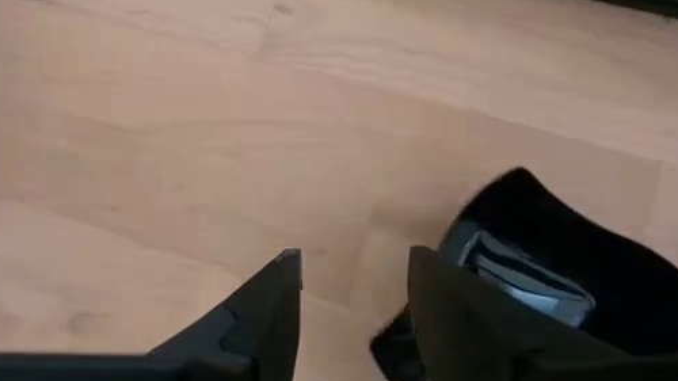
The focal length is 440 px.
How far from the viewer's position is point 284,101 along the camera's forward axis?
198 millimetres

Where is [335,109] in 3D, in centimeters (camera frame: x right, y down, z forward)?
(-0.2, -3.6, 19.7)

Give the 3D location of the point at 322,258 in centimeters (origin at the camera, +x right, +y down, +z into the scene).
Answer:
(-0.8, 2.9, 18.9)

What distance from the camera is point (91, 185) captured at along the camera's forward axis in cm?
19.4

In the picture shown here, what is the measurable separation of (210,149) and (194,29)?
0.194 feet

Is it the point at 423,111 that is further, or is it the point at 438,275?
the point at 423,111

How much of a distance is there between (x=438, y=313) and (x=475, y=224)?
10.3cm

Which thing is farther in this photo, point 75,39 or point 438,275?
point 75,39

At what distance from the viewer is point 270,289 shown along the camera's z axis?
0.258 feet

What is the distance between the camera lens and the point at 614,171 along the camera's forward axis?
19.3cm

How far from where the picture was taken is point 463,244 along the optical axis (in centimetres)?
18.0

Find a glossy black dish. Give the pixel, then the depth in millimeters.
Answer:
(551,284), 176 millimeters

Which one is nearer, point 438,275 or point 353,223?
point 438,275

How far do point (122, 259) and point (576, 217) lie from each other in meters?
0.19

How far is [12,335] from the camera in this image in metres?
0.19

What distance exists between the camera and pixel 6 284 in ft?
0.62

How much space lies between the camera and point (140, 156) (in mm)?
195

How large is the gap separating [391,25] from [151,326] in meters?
0.17
